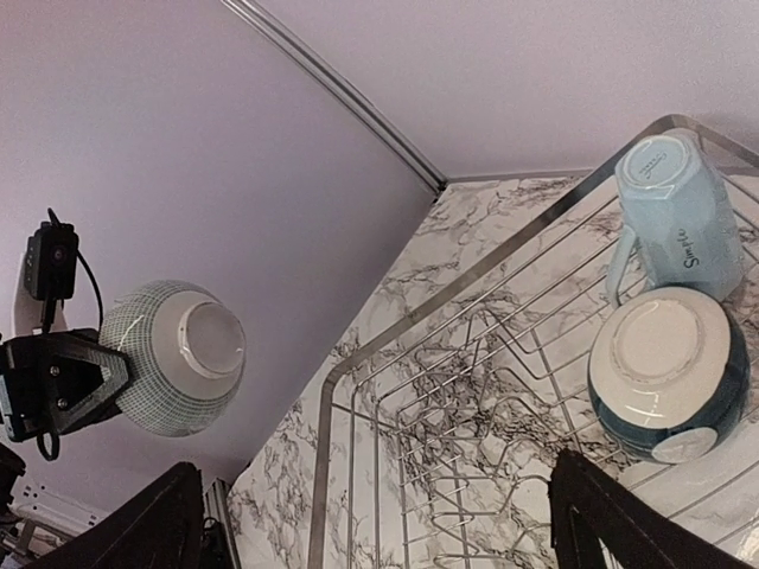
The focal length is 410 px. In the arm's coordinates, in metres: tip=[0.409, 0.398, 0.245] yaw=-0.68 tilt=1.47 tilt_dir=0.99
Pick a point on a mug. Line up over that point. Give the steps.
Mug: pixel (678, 216)
Where the gripper would land: (617, 568)
Gap right in the picture ≈ 0.142 m
Gap up in the picture ≈ 0.125 m
Picture right, in the arm's axes = (cos(yaw), sin(yaw)) = (cos(-0.68), sin(-0.68)) = (0.778, -0.629)
Picture up, in the arm's axes = (-sin(yaw), cos(yaw)) = (0.629, 0.778)
Move = gap right × picture right + gap up × picture up = 0.142 × (0.778, -0.629) + 0.125 × (0.629, 0.778) = (0.189, 0.008) m
Target = tip + move = (0.409, 0.398) + (0.189, 0.008) = (0.598, 0.406) m
Distance to move = √(0.189² + 0.008²) = 0.189 m
Lined up already (within 0.02 m)? 0.189 ≥ 0.02, so no
